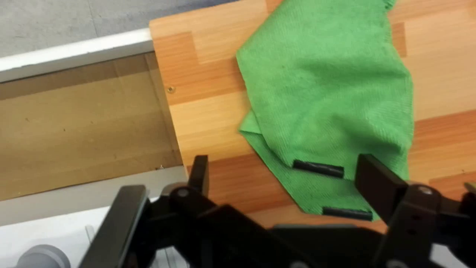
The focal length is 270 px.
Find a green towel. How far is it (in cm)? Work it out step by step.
Location: (331, 104)
Endpoints: (248, 112), (412, 108)
Span in the image = √((412 - 248)² + (112 - 108)²) = 164 px
Real span ≈ 13.8 cm
Depth = focal length × real span / span in the image = 270 × 13.8 / 164 = 22.7 cm
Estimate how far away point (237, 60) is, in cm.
23.7
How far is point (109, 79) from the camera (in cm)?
33.4
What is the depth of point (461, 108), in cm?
25.9
